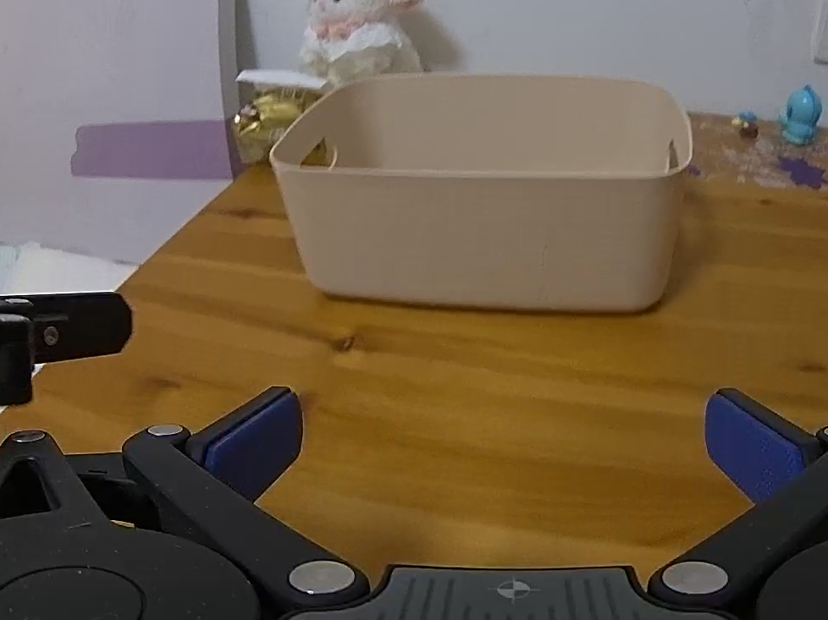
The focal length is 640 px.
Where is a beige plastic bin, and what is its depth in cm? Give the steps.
Position in the image: (492, 205)
Edge pixels: (276, 180), (681, 200)
Span in the image = √((681 - 276)² + (200 - 180)²) = 405 px
Real span ≈ 27.3 cm
Depth = focal length × real span / span in the image = 640 × 27.3 / 405 = 43.1 cm
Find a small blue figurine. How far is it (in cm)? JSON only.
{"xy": [803, 116], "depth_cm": 68.9}
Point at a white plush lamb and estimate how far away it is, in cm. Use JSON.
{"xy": [356, 19], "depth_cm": 70.8}
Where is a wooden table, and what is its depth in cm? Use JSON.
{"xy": [517, 399], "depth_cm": 39.2}
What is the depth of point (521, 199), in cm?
39.1
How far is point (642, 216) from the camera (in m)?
0.396
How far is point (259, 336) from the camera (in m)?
0.448
